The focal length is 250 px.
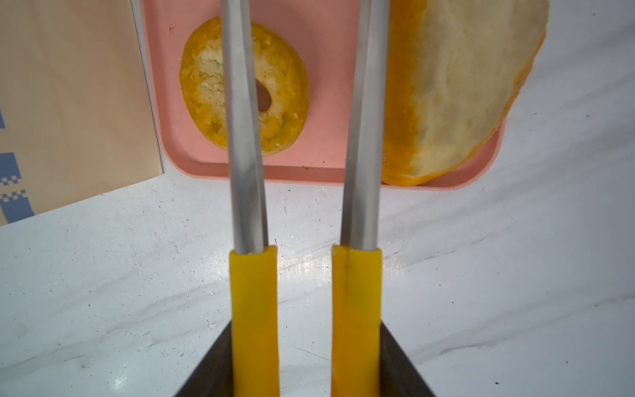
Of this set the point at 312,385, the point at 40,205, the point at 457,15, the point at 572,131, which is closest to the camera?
the point at 457,15

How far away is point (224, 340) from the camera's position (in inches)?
3.14

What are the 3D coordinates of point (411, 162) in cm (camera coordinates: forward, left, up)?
(15.5, -5.8, 2.1)

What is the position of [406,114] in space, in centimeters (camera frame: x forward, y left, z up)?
(13.6, -4.8, 4.3)

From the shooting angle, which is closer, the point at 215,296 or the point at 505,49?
the point at 505,49

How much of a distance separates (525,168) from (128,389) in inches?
19.71

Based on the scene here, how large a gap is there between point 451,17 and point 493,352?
26.5cm

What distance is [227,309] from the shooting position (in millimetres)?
263

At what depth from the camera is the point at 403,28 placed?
12.1 centimetres

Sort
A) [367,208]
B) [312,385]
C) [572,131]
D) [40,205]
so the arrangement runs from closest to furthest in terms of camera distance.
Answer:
[367,208], [40,205], [572,131], [312,385]

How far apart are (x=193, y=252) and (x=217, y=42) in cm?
18.5

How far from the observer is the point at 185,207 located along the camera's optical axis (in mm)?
235

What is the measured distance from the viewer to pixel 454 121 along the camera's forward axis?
136 millimetres

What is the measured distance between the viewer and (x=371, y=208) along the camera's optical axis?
70 mm

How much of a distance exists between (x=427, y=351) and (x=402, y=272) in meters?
0.085

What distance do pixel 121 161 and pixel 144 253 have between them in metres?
0.110

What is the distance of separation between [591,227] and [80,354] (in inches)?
22.21

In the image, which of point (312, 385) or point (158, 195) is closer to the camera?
point (158, 195)

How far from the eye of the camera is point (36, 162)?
5.41 inches

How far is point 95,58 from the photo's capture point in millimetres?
167

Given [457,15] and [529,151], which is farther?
[529,151]

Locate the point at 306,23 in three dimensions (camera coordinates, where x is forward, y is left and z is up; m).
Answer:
(0.178, 0.008, 0.121)

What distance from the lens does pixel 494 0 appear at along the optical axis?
0.115 meters
